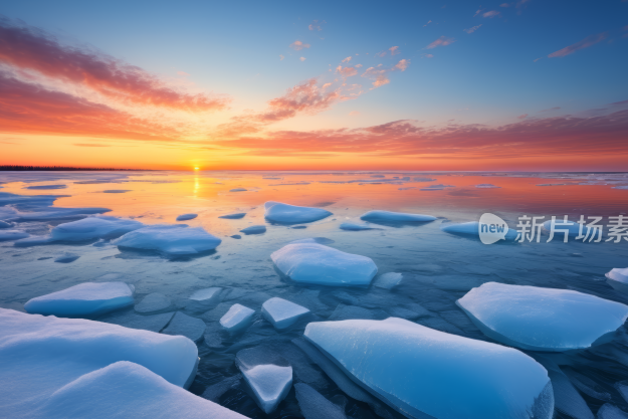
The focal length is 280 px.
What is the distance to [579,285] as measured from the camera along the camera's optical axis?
4.30 m

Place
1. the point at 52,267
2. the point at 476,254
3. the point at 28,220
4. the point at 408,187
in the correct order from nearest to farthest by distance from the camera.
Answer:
the point at 52,267, the point at 476,254, the point at 28,220, the point at 408,187

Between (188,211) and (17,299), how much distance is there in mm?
7753

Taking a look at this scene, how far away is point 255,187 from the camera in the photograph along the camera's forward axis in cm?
2364

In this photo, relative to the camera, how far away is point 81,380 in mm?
1438

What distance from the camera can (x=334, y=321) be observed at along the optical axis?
3015mm

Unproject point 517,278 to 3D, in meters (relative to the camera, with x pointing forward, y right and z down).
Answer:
(4.59, 3.19, 1.11)

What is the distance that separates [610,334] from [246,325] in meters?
3.79

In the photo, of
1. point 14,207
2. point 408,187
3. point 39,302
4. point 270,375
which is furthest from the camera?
point 408,187

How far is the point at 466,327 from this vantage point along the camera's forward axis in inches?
123

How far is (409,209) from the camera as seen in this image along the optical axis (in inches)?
468

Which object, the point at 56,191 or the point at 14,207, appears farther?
the point at 56,191

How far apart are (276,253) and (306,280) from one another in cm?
113

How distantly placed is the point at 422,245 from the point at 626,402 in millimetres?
4375

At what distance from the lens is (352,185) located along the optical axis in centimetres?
2639

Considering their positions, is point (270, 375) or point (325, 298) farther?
point (325, 298)

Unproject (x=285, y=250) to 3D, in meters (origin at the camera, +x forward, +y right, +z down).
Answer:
(5.16, -0.53, 0.77)

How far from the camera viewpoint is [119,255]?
5.24 m

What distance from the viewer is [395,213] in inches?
378

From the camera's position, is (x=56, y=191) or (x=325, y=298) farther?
(x=56, y=191)

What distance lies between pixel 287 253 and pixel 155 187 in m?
21.4

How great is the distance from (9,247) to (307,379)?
6.79 meters

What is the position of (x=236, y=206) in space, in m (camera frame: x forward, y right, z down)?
(12.33, -3.41, -0.09)
